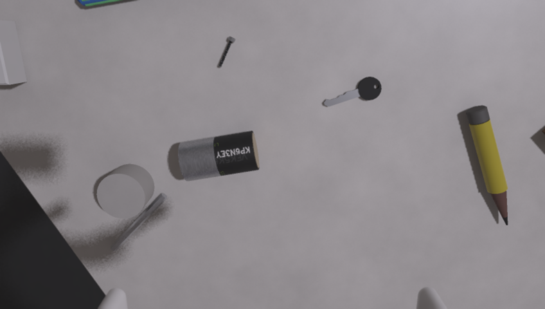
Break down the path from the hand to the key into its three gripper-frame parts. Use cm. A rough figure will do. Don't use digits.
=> seven centimetres right; two centimetres up; twenty-four centimetres forward
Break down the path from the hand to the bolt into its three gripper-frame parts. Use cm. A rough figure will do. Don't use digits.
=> four centimetres left; six centimetres up; twenty-four centimetres forward
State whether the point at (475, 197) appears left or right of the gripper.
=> right
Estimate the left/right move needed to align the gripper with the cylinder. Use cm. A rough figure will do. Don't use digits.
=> twelve centimetres left
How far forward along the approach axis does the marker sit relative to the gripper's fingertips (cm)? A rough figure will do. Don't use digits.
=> twenty-three centimetres
